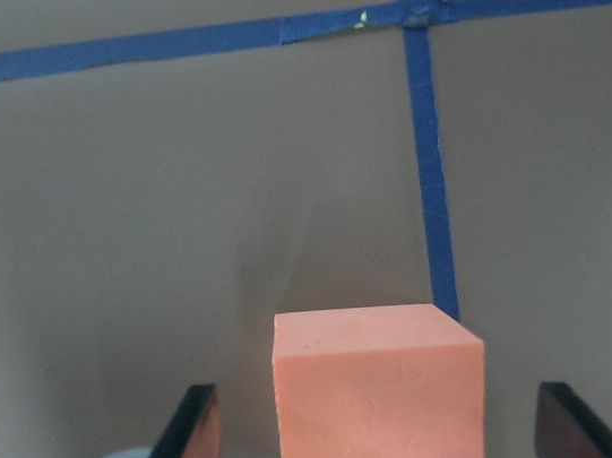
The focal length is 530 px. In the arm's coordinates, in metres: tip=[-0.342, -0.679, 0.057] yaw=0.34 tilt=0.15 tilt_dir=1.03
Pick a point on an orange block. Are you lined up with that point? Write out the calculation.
Orange block: pixel (378, 385)
Where the gripper would land: (376, 398)
Error right in the picture: about -0.001 m
Error up in the picture: about 0.007 m
Picture right, in the arm's axes = (cos(yaw), sin(yaw)) = (cos(0.34), sin(0.34)) = (0.943, 0.333)
Picture up, in the arm's axes = (-sin(yaw), cos(yaw)) = (-0.333, 0.943)
Move = error right * picture right + error up * picture up = -0.001 * (0.943, 0.333) + 0.007 * (-0.333, 0.943) = (-0.003, 0.006) m
New position = tip + move = (-0.342, -0.679) + (-0.003, 0.006) = (-0.345, -0.673) m
Distance to move = sqrt((-0.003)^2 + 0.006^2) = 0.007 m
Lined up (within 0.02 m)? 0.007 < 0.02, so yes
